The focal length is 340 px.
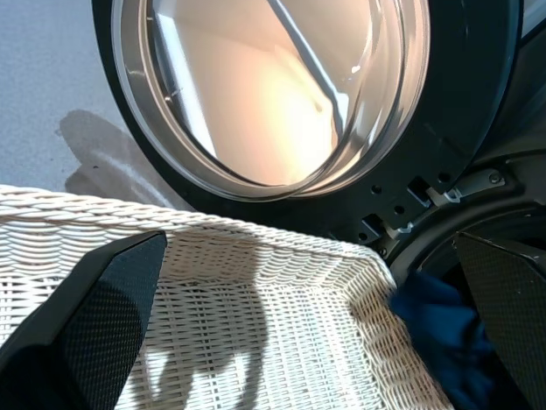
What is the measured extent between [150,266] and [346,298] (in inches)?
14.00

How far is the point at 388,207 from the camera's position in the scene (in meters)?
0.352

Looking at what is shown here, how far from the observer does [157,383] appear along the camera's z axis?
0.753 feet

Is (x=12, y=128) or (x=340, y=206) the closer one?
(x=340, y=206)

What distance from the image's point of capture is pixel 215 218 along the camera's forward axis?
0.242m

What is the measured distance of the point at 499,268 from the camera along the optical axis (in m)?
0.087

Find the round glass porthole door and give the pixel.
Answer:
(275, 93)

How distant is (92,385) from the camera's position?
0.069 metres

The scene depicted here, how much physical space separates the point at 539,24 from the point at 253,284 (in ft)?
1.080

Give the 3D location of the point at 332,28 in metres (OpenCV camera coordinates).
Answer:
(0.049, -0.146, 0.283)

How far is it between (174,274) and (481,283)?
0.701 ft

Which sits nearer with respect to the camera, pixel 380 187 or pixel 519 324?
pixel 519 324

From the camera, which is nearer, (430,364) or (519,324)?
(519,324)

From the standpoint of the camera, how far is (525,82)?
0.972ft

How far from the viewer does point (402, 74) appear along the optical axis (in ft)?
0.918

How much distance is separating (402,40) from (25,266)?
301 mm

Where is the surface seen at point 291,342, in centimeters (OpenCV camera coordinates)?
(1.8, 13.0, 32.4)

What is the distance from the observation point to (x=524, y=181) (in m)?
0.307

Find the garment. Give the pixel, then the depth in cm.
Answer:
(436, 336), 34.3 cm
